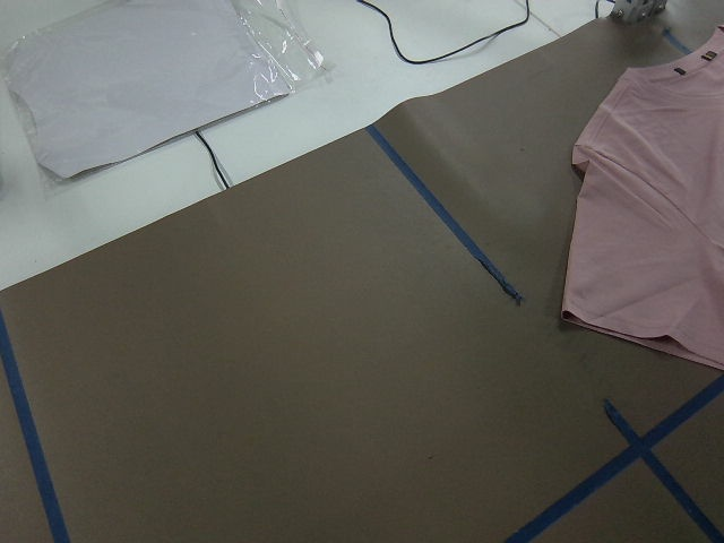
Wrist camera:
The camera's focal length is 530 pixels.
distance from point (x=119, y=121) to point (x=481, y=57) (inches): 21
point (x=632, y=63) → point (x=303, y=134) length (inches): 16
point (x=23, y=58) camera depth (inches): 30
